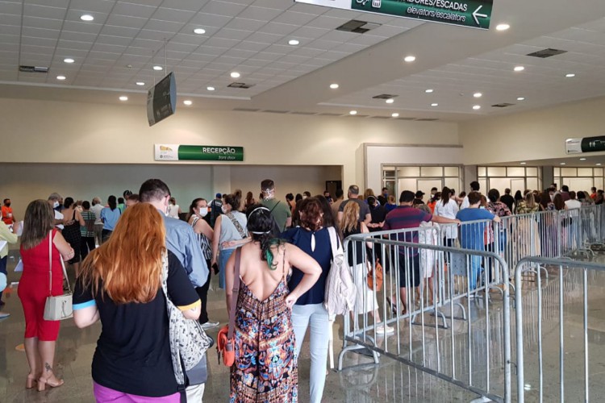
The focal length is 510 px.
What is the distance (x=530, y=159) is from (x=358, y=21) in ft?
43.9

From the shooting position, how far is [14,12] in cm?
790

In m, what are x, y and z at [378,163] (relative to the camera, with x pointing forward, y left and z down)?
(20.11, -3.00, -1.51)

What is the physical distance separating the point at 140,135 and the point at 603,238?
13.6 meters

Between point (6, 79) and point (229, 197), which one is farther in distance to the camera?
point (6, 79)

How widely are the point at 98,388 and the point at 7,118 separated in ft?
47.7

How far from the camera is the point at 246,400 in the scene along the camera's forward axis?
10.5 feet

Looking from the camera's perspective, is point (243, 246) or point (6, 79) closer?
point (243, 246)

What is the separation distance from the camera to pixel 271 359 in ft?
10.4

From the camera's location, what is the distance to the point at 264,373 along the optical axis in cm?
316

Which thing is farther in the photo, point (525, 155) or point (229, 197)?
point (525, 155)

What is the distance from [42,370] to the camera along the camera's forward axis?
4582mm

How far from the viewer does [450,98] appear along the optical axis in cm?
1648

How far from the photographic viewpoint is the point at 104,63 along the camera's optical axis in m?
11.0

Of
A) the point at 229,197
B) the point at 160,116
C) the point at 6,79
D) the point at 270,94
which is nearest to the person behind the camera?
the point at 229,197

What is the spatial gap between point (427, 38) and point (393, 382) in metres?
7.00

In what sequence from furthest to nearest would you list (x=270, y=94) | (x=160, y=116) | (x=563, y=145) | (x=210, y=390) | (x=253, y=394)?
(x=563, y=145)
(x=270, y=94)
(x=160, y=116)
(x=210, y=390)
(x=253, y=394)

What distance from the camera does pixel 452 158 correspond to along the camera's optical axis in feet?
71.3

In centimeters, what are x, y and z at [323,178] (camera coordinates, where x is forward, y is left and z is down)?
(2180, -91, -98)

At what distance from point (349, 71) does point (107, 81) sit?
5.98 meters

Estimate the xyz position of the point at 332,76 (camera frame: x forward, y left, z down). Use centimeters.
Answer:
(1245, -74, -305)

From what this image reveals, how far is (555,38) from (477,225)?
4.87 meters

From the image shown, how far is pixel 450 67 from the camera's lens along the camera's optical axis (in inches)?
480
